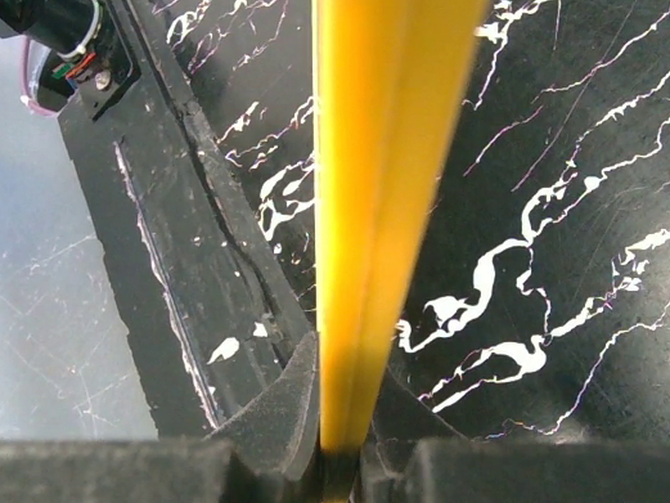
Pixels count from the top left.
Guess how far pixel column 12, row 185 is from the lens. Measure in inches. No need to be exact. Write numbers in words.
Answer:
twenty-four inches
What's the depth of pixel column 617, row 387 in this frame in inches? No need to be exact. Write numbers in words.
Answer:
ten inches
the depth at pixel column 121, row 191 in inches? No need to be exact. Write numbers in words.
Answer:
nineteen inches
